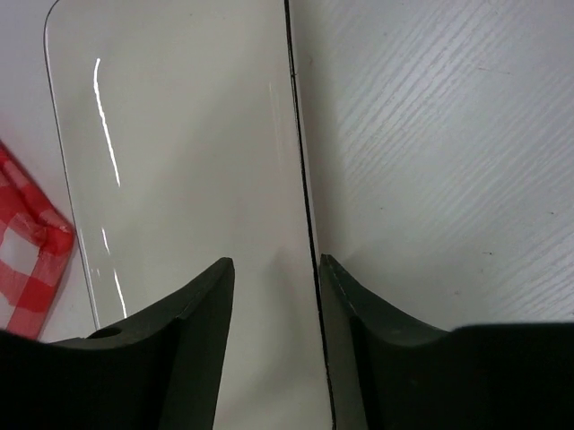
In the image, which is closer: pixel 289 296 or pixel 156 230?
pixel 289 296

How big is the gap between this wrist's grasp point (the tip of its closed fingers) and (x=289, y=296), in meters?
0.051

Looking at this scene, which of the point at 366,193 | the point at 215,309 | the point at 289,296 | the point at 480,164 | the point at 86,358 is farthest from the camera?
the point at 289,296

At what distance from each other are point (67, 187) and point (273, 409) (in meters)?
0.213

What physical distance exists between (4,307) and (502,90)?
36.1cm

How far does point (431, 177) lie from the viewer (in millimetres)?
155

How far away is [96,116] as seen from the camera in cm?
23.8

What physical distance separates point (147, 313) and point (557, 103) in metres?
0.159

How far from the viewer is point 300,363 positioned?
0.646 feet

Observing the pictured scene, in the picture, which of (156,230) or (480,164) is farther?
(156,230)

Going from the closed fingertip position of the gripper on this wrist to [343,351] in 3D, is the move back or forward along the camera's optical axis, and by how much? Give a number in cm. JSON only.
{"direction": "back", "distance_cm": 7.7}

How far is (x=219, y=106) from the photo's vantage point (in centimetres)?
19.5

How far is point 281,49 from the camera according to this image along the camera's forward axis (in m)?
0.175

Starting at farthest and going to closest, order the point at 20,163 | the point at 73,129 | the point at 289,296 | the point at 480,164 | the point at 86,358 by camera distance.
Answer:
1. the point at 20,163
2. the point at 73,129
3. the point at 289,296
4. the point at 480,164
5. the point at 86,358

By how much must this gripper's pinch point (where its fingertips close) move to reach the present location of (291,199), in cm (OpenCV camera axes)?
(0.7, -2.9, 3.5)

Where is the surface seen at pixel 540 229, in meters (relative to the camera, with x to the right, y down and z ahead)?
(0.100, 0.005, 0.140)

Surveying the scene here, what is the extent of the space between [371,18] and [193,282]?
135mm

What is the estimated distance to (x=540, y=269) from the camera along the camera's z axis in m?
0.142

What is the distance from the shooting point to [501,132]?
141 mm

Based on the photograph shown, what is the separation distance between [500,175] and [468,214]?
20mm

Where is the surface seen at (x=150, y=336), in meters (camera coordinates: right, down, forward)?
(-0.027, 0.023, 0.069)

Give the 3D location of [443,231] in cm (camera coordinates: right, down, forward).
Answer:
(6.8, 0.6, 15.6)

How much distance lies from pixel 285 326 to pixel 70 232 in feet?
0.587

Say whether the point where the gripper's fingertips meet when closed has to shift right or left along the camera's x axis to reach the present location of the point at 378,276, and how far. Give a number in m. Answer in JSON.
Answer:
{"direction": "right", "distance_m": 0.049}

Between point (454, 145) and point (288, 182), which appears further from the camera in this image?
point (288, 182)

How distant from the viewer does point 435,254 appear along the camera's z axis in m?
0.158

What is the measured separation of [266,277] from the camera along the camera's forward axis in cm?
19.8
